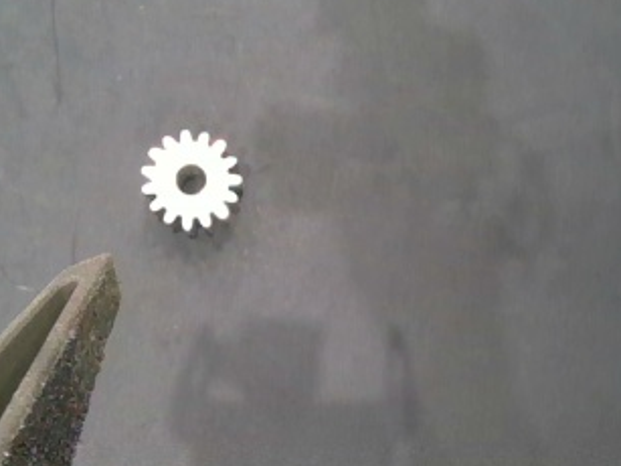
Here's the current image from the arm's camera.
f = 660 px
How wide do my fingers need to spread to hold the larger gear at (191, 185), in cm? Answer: 5
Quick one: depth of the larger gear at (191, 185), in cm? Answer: 34
